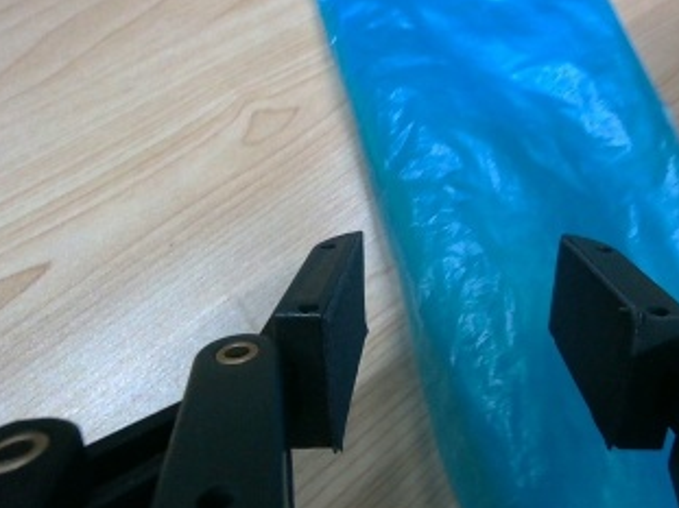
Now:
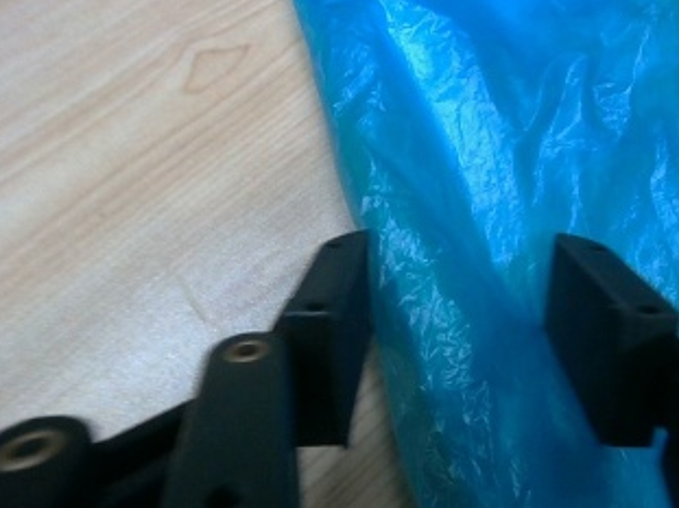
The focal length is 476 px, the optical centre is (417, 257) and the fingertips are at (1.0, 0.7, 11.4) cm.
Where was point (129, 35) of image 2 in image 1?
[195, 93]
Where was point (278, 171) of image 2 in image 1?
[325, 213]
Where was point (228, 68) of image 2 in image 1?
[280, 126]
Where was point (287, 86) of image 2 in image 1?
[331, 143]
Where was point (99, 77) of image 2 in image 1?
[169, 127]
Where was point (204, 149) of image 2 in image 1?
[260, 192]
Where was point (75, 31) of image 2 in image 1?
[148, 87]
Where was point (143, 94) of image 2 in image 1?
[207, 144]
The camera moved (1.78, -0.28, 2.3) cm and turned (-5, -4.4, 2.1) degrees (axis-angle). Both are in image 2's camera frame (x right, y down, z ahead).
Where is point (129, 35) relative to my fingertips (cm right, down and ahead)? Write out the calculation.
In image 1: (195, 93)
Lens distortion: small
Without the rotation = (195, 93) rotated by (5, 4.4, -2.1) degrees = (225, 59)
Shift in x = 225 - 129 = 96 px
Pixels from centre = 225 - 417 = -192 px
Depth = (focal length * move right - pixels from centre * move ahead) / shift = (476 * 1.78 - (-192) * 2.3) / 96 = (847.28 - (-441.6)) / 96 = 1288.88 / 96 = 13.4 cm
Right of the camera = (x - centre x) * depth / focal length = (129 - 417) * 13.4 / 476 = -8.1 cm
Down from the camera = (y - centre y) * depth / focal length = (35 - 257) * 13.4 / 476 = -6.2 cm
From the fingertips = (right, down, depth) - fingertips = (-8.1, -6.2, 13.4) - (1.0, 0.7, 11.4) = (-9.1, -6.9, 2.0) cm
Between the fingers? no
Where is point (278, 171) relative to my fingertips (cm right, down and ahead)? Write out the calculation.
In image 1: (325, 213)
Lens distortion: small
Without the rotation = (325, 213) rotated by (5, 4.4, -2.1) degrees = (359, 174)
Shift in x = 359 - 278 = 81 px
Pixels from centre = 359 - 417 = -58 px
Depth = (focal length * move right - pixels from centre * move ahead) / shift = (476 * 1.78 - (-58) * 2.3) / 81 = (847.28 - (-133.4)) / 81 = 980.68 / 81 = 12.1 cm
Right of the camera = (x - centre x) * depth / focal length = (278 - 417) * 12.1 / 476 = -3.5 cm
Down from the camera = (y - centre y) * depth / focal length = (171 - 257) * 12.1 / 476 = -2.2 cm
From the fingertips = (right, down, depth) - fingertips = (-3.5, -2.2, 12.1) - (1.0, 0.7, 11.4) = (-4.5, -2.9, 0.7) cm
Between the fingers? no
